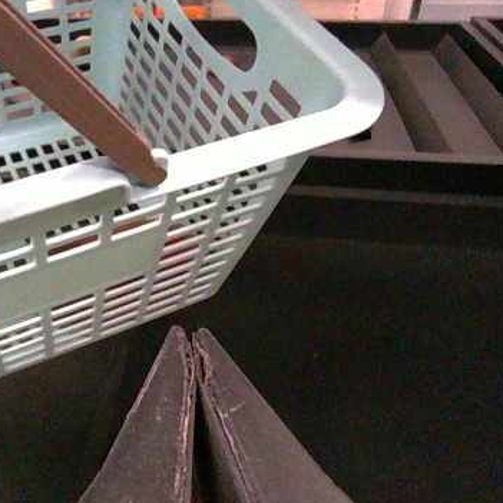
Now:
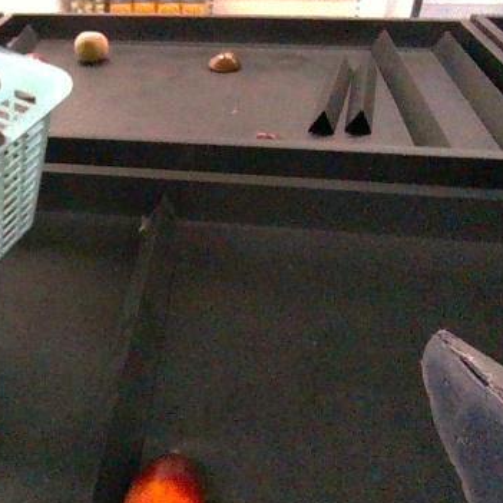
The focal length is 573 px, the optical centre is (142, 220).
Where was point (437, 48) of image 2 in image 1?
[437, 50]
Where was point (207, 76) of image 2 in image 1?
hidden
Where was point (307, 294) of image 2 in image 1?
[309, 304]
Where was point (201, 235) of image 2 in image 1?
hidden
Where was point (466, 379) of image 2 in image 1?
on the gripper
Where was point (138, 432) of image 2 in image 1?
hidden
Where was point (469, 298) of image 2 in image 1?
[473, 308]
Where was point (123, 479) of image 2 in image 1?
hidden
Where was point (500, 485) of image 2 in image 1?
on the gripper
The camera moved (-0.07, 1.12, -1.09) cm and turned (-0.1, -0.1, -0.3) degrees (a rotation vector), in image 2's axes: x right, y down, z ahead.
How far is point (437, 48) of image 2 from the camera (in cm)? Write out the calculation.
Match in image 1: (437, 50)
Lens distortion: small
With the camera's turn undone = (437, 50) rotated by (0.1, 0.1, 0.3) degrees = (439, 50)
Parallax in x = 439 - 437 = 2 px, too small to triangulate
Estimated depth: about 147.2 cm
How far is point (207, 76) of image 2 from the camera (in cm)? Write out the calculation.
Match in image 1: hidden, so can't triangulate
Estimated depth: about 135.9 cm
